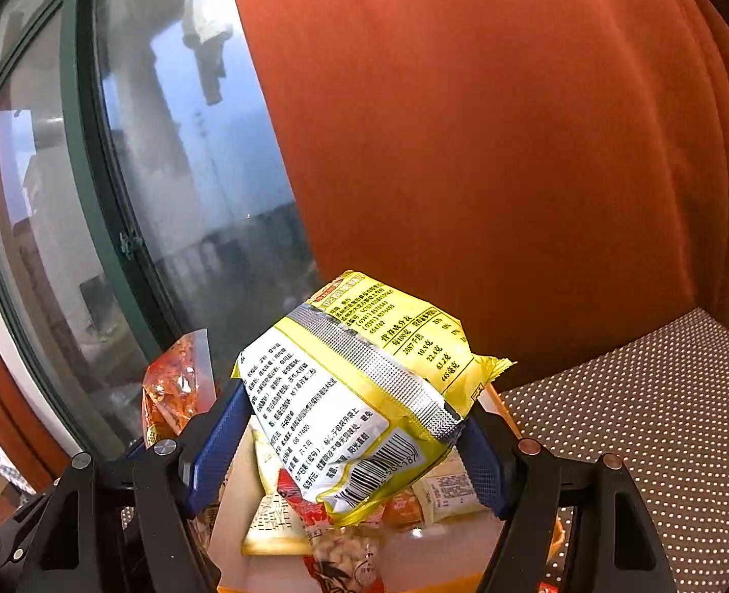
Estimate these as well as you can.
> Work out whether the surface at <249, 506> or the surface at <333, 335> is the more distant one.
(A) the surface at <333, 335>
(B) the surface at <249, 506>
B
> How far from the camera would you say the surface at <474, 295> is?
(A) 189 millimetres
(B) 341 millimetres
B
> Give an estimate of the distance between the surface at <479, 529> and the surface at <474, 295>.
(A) 1170 millimetres
(B) 415 millimetres
(C) 696 millimetres
(D) 247 millimetres
D
> Does the surface at <173, 458> fall at a range of less than 41 millimetres from the camera?
(A) Yes
(B) No
B
> Next, the distance between the surface at <173, 458> and the surface at <249, 506>.
(A) 200 millimetres
(B) 646 millimetres
(C) 296 millimetres
(D) 437 millimetres
C
